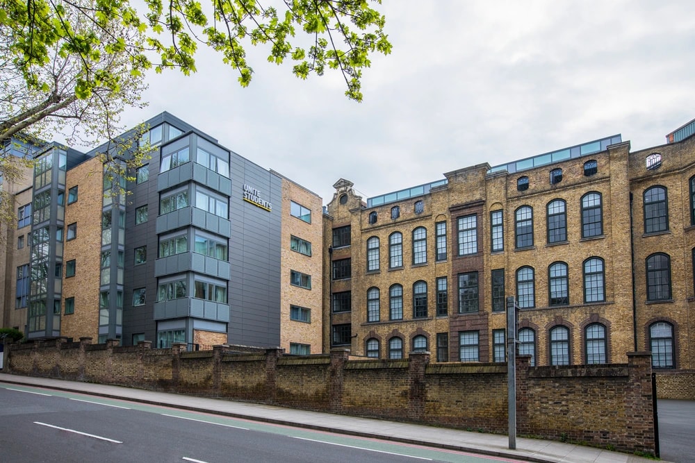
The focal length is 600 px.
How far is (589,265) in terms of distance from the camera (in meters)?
34.0

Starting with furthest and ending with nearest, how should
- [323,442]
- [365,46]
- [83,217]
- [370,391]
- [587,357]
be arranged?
[83,217]
[587,357]
[370,391]
[323,442]
[365,46]

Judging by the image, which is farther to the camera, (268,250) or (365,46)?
(268,250)

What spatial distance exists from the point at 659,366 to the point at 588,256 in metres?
6.74

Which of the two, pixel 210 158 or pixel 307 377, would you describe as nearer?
pixel 307 377

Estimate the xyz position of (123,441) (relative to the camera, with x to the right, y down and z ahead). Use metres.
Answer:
(-5.13, 4.80, 13.79)

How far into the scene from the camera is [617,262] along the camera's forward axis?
3281 cm

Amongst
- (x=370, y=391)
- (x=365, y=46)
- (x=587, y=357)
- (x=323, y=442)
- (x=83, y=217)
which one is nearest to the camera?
(x=365, y=46)

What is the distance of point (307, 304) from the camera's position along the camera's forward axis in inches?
1665

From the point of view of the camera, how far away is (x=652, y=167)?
3334 centimetres

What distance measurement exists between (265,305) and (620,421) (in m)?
25.2

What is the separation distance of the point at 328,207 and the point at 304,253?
6.49m

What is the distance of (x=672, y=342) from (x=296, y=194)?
25.0 m

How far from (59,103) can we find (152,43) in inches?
328

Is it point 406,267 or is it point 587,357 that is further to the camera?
point 406,267

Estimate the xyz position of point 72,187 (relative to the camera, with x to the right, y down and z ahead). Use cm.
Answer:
(-1849, -299, 4053)

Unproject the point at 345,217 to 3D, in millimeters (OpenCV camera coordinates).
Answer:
(-188, -1076, 46625)

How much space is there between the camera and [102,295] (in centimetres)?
3675

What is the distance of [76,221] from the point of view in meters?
39.6

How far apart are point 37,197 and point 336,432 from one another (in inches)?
1289

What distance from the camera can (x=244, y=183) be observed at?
125 ft

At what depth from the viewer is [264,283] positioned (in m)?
38.3

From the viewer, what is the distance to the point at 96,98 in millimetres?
15906
